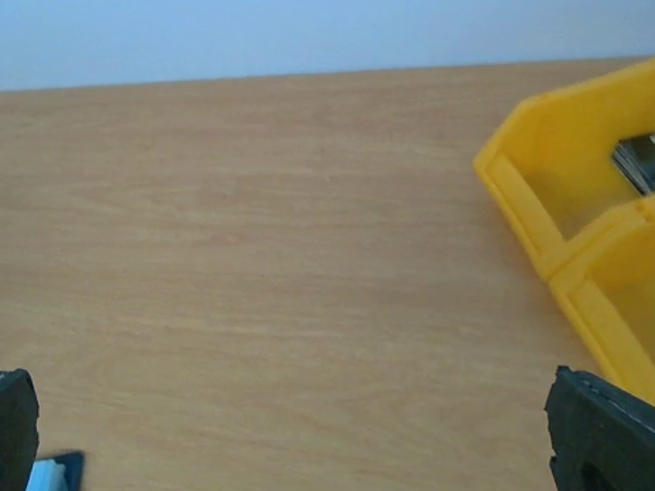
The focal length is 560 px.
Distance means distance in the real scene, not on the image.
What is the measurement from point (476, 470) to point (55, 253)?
41.3cm

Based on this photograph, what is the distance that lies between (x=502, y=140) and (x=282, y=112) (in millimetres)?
242

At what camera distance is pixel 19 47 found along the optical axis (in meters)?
0.641

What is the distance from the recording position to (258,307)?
0.452 m

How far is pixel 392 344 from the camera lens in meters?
0.414

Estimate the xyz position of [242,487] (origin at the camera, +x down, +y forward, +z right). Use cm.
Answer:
(16.0, 37.6, -5.7)

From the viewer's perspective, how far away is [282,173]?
0.530 m

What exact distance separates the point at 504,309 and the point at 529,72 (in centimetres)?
26.1

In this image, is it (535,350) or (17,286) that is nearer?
(535,350)

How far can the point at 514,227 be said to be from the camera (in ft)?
1.372

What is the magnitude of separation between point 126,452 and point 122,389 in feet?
0.160

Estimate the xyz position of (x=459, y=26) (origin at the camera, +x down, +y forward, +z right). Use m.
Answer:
(-0.213, 0.535, 0.128)

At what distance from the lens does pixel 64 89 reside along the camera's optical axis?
68.4 cm

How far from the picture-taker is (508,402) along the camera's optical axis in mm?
377

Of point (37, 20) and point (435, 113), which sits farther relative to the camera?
point (37, 20)

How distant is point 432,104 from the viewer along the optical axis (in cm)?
54.6

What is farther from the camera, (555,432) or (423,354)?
(423,354)
